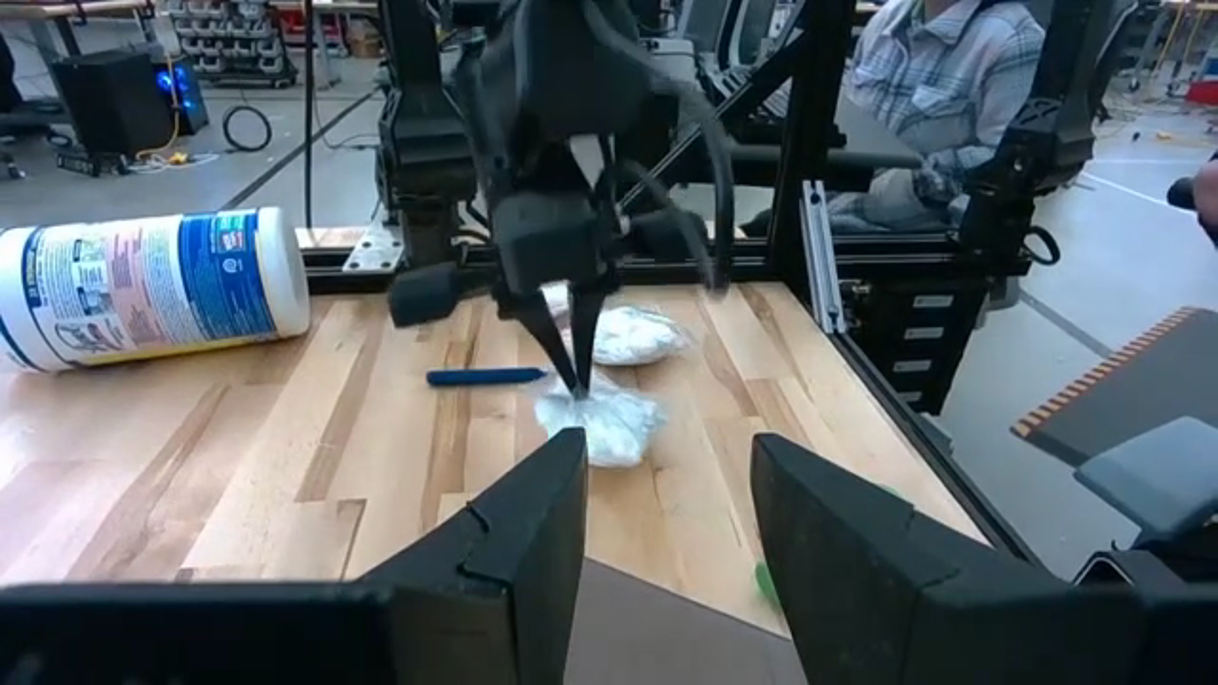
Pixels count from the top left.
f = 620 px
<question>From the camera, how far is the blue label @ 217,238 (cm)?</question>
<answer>~45.7 cm</answer>
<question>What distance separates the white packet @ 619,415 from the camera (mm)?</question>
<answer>~401 mm</answer>
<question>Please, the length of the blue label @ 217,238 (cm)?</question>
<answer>~9.3 cm</answer>
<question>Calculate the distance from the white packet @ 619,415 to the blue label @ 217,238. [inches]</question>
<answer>~13.0 in</answer>
